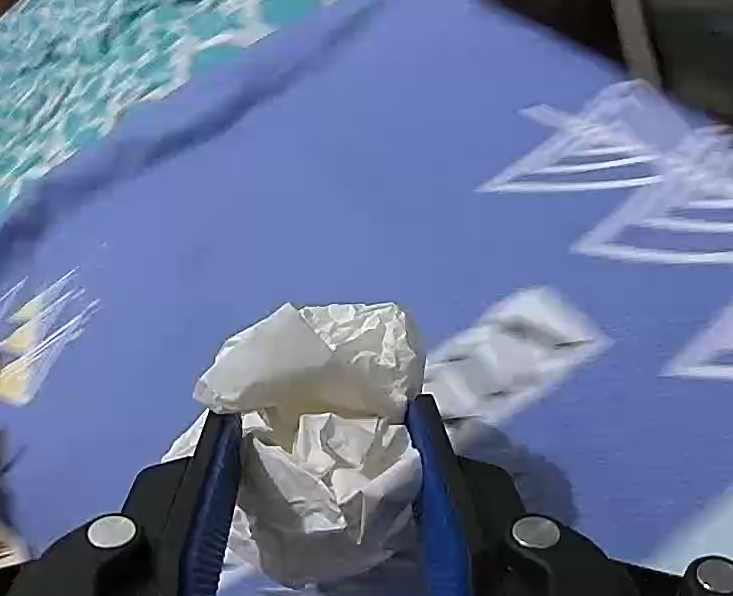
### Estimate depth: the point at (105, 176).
Its depth is about 19.5 inches.

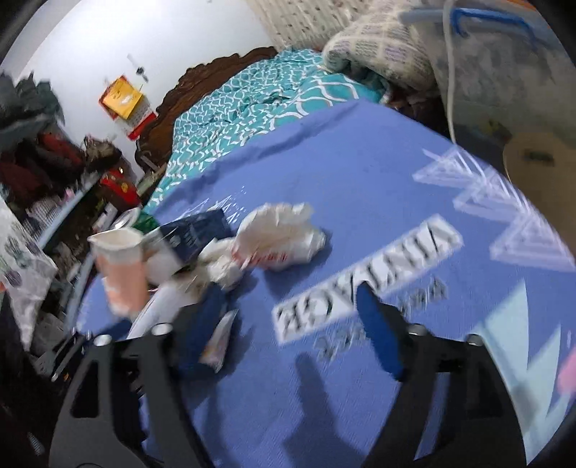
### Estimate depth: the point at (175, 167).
Its depth is about 36.2 inches.

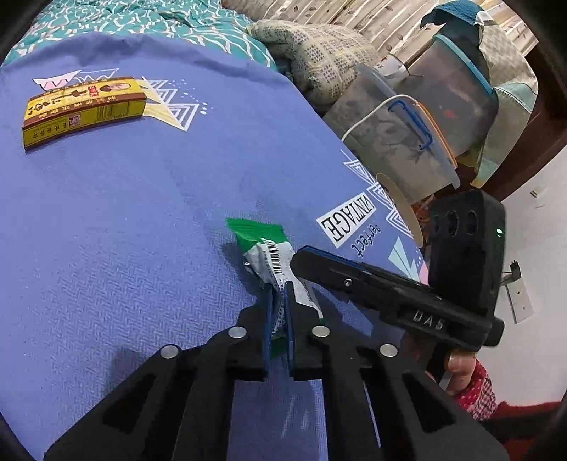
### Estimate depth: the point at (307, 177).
Its depth is about 9.9 inches.

